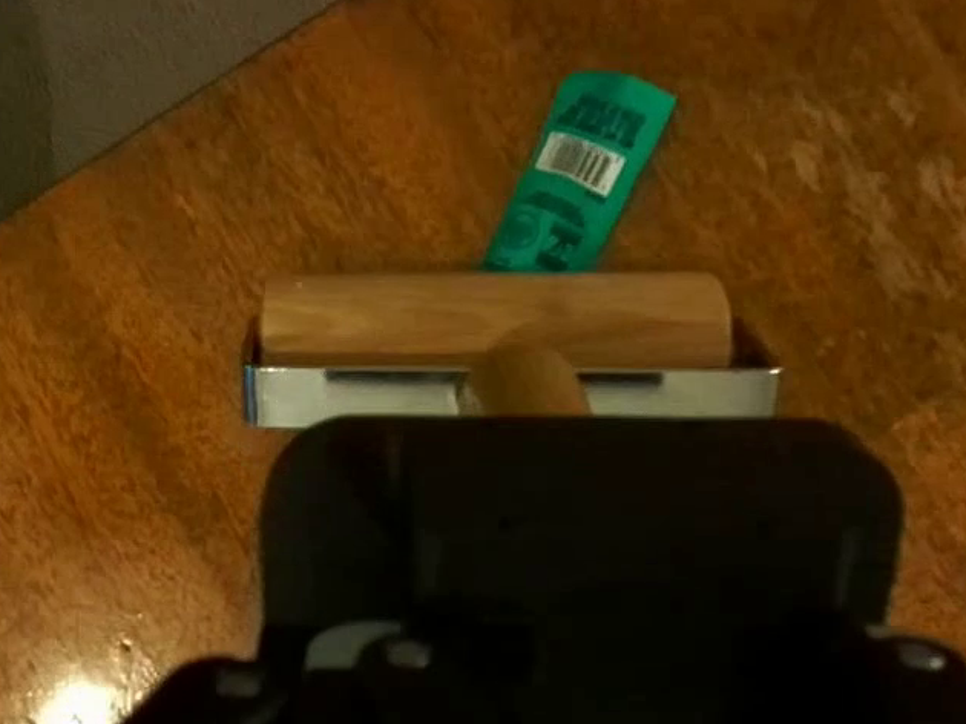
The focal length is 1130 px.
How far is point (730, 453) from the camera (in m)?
0.148
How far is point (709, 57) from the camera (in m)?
0.313
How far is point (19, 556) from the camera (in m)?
0.316
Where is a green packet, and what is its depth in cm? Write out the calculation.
Position in the image: (611, 108)
Edge pixels: (531, 159), (625, 201)
Size in the image = sqrt((625 - 531)^2 + (201 - 159)^2) = 103 px
Real size ≈ 2.7 cm
Depth = focal length * real size / size in the image = 1130 * 2.7 / 103 = 29.6 cm
